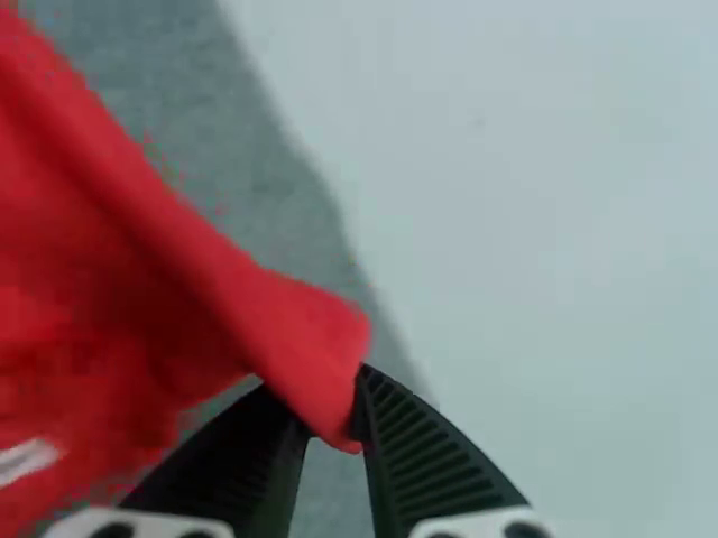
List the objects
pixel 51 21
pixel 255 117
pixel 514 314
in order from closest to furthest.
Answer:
pixel 51 21
pixel 255 117
pixel 514 314

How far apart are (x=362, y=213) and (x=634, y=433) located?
0.877 feet

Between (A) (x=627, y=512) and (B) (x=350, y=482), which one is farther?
(A) (x=627, y=512)

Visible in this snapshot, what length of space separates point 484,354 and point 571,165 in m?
0.16

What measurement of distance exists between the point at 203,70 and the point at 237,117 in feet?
0.09

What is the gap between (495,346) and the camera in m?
0.39

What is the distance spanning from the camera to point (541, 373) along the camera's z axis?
389mm

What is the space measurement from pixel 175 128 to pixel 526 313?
25.7 centimetres

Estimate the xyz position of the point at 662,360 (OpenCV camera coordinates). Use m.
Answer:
(0.201, 0.062, 0.349)

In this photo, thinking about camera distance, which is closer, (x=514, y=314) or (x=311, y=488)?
(x=311, y=488)

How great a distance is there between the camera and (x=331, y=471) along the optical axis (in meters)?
0.33

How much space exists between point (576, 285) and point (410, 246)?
4.54 inches

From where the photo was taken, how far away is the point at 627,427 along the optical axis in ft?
1.27

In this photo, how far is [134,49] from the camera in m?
0.23

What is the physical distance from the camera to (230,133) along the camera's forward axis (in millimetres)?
272

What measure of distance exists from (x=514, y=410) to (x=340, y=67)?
30.2 cm

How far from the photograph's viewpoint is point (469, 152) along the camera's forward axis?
1.050 ft

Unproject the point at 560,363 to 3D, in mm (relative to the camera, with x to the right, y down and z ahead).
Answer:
(141, 70, 376)

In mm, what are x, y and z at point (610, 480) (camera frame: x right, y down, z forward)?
(202, 177, 427)

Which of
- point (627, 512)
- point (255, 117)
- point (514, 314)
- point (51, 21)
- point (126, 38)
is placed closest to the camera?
point (51, 21)

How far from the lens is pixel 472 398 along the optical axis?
436mm

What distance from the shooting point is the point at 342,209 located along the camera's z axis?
14.03 inches

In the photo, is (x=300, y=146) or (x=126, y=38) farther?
(x=300, y=146)
